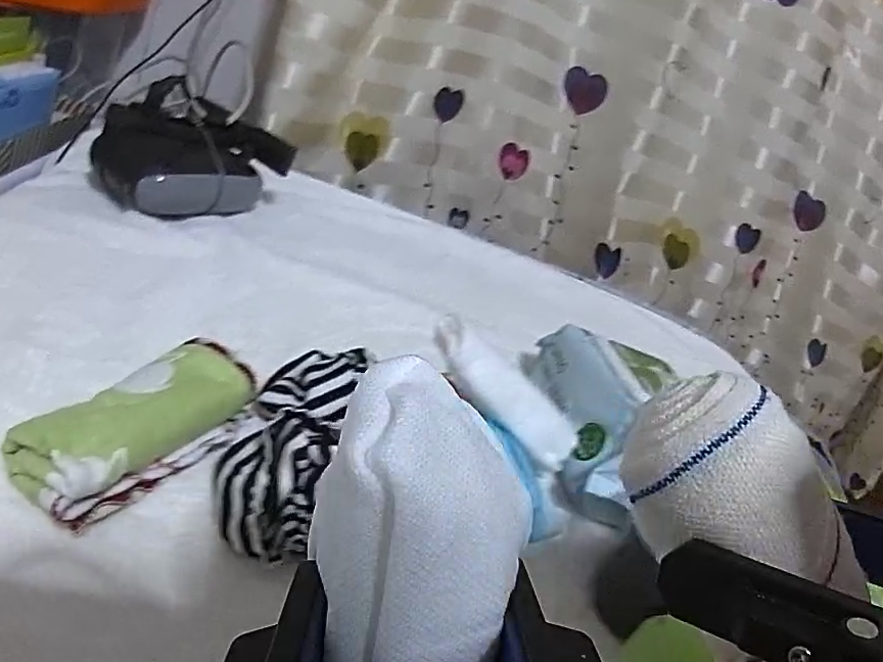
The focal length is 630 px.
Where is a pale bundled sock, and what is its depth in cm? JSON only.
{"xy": [419, 532], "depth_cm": 9.5}
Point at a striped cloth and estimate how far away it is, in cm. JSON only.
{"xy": [266, 477], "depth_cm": 24.9}
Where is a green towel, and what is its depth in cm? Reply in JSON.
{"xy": [90, 458], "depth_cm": 20.7}
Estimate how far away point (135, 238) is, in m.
0.41
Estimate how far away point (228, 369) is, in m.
0.28
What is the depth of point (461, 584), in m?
0.10
